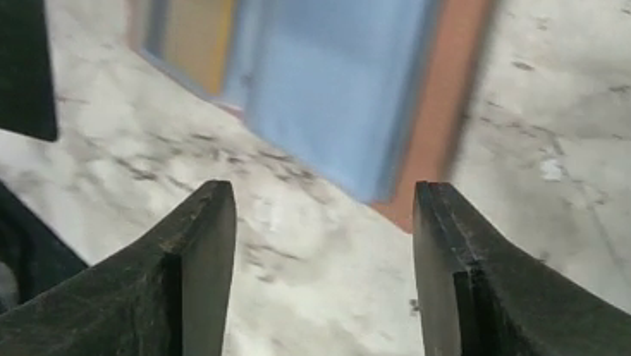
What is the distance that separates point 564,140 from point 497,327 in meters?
0.114

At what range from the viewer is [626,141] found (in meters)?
0.171

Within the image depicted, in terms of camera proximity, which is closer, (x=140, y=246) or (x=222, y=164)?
(x=140, y=246)

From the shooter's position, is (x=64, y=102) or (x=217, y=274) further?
(x=64, y=102)

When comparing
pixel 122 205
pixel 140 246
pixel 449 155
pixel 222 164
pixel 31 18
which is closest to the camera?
pixel 140 246

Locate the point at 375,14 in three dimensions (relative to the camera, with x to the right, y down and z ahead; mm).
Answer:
(17, -45, 202)

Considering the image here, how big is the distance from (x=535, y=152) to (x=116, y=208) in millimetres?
219

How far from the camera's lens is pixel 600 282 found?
7.22 inches

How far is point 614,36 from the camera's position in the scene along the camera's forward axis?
6.55 inches

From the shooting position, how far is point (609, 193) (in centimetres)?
17.6

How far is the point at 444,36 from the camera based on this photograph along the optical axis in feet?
0.629

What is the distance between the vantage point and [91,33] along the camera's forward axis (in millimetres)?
333

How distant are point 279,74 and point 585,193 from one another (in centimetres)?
10.1

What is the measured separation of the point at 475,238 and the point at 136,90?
234 mm

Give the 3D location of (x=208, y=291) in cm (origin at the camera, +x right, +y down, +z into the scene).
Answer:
(-1.7, 1.8, 12.1)

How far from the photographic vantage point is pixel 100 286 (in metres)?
0.095

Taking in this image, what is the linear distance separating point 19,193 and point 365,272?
0.254m

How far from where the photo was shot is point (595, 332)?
0.242ft

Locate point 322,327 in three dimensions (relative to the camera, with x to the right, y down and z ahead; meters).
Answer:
(0.003, 0.051, 0.263)

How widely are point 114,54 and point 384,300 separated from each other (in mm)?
165

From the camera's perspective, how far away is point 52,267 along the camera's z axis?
1.353 ft

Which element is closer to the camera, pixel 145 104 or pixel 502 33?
pixel 502 33

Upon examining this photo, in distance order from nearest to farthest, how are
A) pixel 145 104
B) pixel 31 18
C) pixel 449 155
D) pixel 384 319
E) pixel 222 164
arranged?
pixel 31 18 → pixel 449 155 → pixel 384 319 → pixel 222 164 → pixel 145 104
